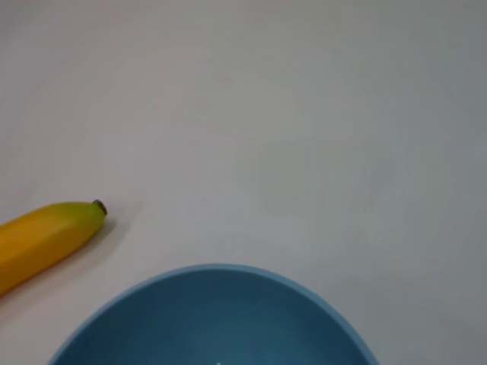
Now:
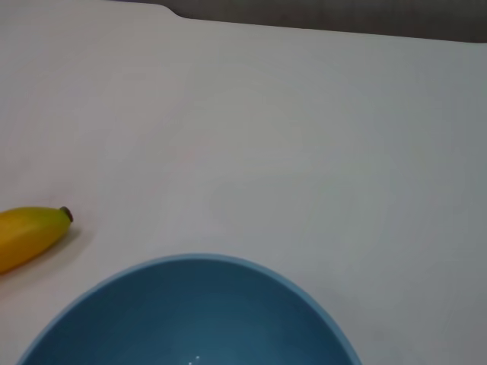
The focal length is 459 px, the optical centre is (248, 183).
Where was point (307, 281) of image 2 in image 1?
[358, 265]
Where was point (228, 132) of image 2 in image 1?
[259, 108]
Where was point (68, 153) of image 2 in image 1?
[95, 143]
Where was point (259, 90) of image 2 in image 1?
[287, 60]
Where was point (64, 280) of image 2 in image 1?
[103, 275]
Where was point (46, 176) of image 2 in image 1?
[75, 169]
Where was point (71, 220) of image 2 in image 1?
[105, 213]
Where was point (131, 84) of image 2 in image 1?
[152, 65]
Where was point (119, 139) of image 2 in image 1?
[146, 124]
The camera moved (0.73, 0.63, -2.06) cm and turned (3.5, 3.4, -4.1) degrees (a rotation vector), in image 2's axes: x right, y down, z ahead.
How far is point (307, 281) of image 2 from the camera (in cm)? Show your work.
Same point in image 1: (358, 265)
Lens distortion: small
Corrected for the turn = (358, 265) rotated by (-3.5, -3.4, 4.1) degrees = (324, 300)
Shift in y = 300 - 281 = 19 px
Pixels from centre = 300 - 183 = 117 px
Depth = (focal length * move down - pixels from centre * move ahead) / shift = (459 * 0.63 - 117 * (-2.06)) / 19 = (289.17 - (-241.02)) / 19 = 530.19 / 19 = 27.9 cm
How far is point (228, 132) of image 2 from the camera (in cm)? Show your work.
Same point in image 1: (259, 108)
Lens distortion: small
Corrected for the turn = (259, 108) rotated by (-3.5, -3.4, 4.1) degrees = (236, 137)
Shift in x = 236 - 228 = 8 px, too small to triangulate
Depth by eye ~ 39.6 cm
